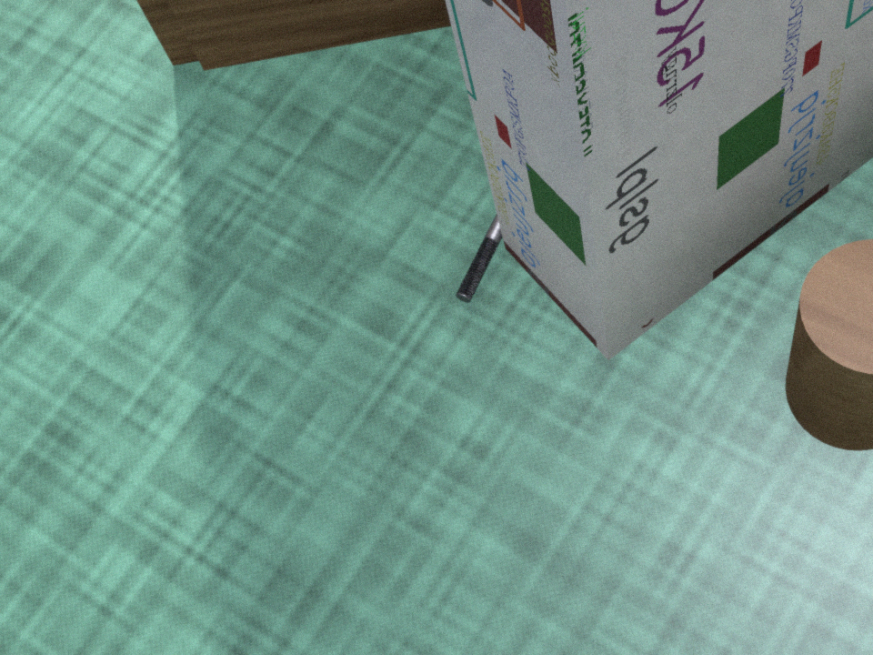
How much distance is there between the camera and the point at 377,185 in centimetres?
34.4

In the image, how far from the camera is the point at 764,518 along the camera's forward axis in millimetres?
292

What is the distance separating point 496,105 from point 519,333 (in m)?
0.075

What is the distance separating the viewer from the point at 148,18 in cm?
35.2

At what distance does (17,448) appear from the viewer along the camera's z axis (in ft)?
1.077

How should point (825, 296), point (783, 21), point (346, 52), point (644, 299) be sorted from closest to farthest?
1. point (783, 21)
2. point (825, 296)
3. point (644, 299)
4. point (346, 52)

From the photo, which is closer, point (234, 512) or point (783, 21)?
point (783, 21)

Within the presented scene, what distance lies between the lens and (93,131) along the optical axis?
365mm

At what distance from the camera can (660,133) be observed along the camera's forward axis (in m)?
0.246

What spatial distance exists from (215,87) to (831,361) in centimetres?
18.3

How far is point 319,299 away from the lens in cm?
33.2

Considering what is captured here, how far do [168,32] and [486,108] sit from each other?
0.126m

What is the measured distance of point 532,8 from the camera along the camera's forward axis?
0.692 feet

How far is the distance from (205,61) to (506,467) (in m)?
0.140

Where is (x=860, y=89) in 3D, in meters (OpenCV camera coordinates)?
(0.090, -0.050, 0.289)

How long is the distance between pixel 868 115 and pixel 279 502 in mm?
158

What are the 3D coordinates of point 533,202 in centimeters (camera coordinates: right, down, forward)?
(2.0, -2.6, 28.1)

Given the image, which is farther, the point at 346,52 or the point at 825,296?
the point at 346,52

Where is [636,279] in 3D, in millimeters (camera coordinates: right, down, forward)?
(42, -10, 288)

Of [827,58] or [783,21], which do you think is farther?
[827,58]

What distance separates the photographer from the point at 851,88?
286 mm

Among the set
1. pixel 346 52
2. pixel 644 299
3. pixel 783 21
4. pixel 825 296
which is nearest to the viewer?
pixel 783 21

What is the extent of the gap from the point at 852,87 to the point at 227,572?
0.171 m
